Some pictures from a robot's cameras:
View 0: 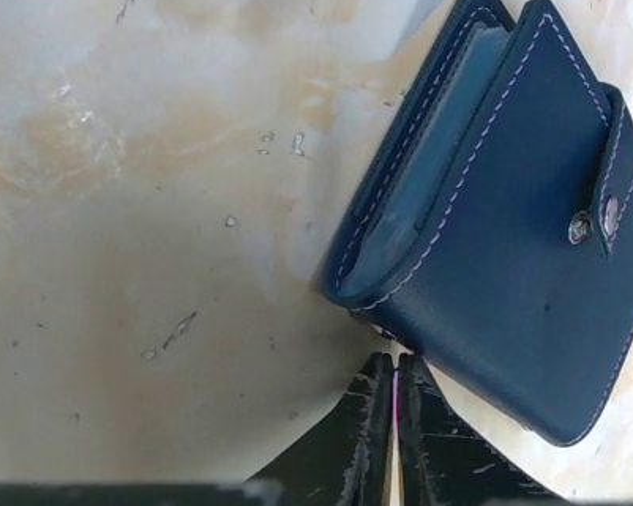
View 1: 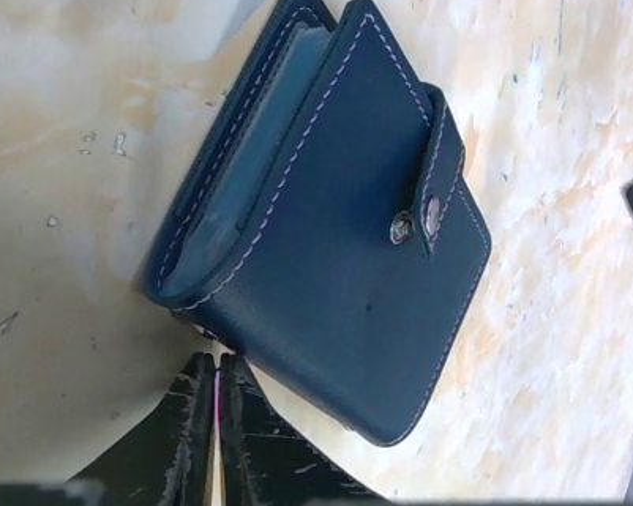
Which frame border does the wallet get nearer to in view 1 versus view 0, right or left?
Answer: left
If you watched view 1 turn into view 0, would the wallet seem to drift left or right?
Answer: right
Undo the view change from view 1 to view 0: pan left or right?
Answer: right
